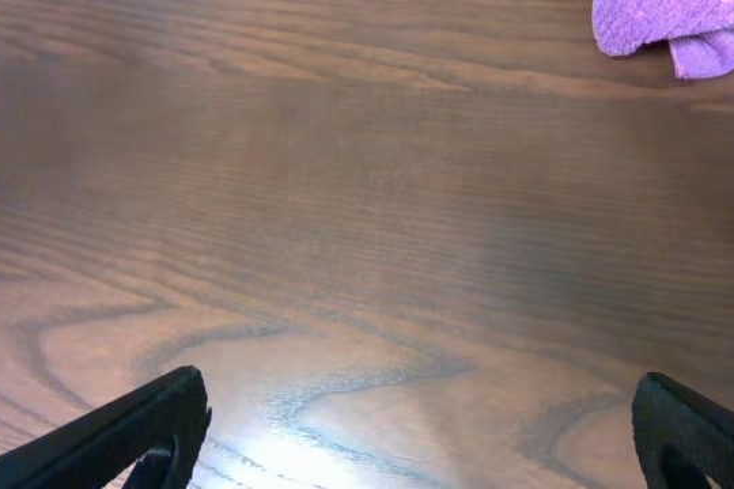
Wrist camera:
Left/right offset of the cloth near [719, 31] with respect to the end effector? Answer in centimetres.

right by 18.1

vertical offset of the cloth near [719, 31] from the tool axis in the gripper's own frame? Answer in centimetres.

up by 7.8

Tell me how much farther the gripper must advance to line up with the cloth near [719, 31]. Answer in centimetres.

21.9

